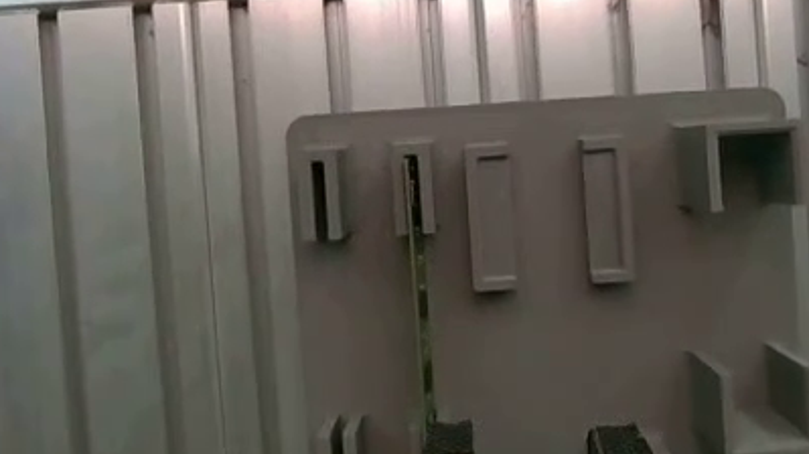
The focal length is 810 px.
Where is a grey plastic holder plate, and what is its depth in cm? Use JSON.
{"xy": [613, 270], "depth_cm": 32.1}
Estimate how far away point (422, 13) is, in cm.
34.3
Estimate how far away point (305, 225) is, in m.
0.309
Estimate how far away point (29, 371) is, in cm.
33.3
